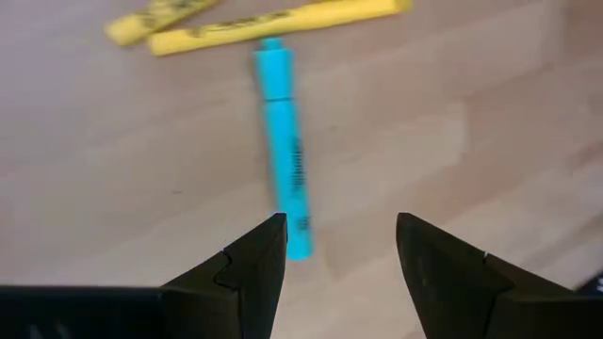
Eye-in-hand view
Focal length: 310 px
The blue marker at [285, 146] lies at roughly 162 millimeters from the camera.
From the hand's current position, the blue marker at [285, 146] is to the left.
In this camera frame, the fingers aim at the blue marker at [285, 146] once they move up.
